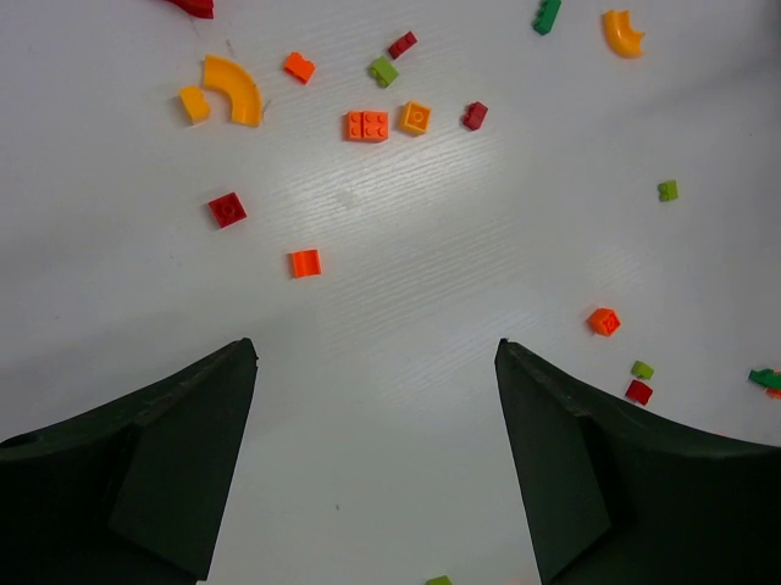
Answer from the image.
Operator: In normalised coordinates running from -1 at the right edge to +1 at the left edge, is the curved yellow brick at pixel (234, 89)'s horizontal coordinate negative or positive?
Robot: positive
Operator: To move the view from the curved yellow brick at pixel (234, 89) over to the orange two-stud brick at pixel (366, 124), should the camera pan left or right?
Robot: right
